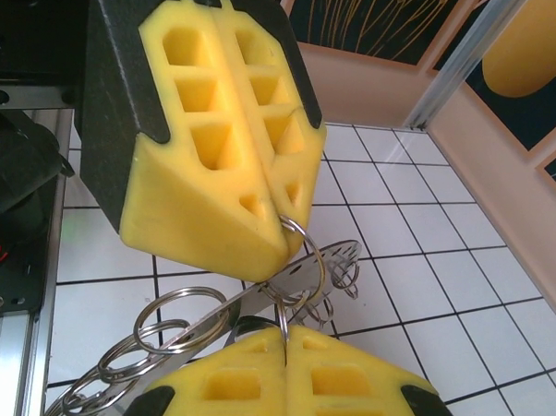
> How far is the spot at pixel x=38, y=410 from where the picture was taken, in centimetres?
The spot at pixel x=38, y=410 sits about 30.1 centimetres away.
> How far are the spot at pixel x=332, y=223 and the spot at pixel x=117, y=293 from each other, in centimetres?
Around 31.0 centimetres, point to point.
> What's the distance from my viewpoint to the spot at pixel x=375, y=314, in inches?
I'd say 18.6 inches.
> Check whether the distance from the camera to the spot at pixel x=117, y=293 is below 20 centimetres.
No
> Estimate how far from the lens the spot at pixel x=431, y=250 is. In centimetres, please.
Looks like 58.2 centimetres.
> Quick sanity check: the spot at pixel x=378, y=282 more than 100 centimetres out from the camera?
No
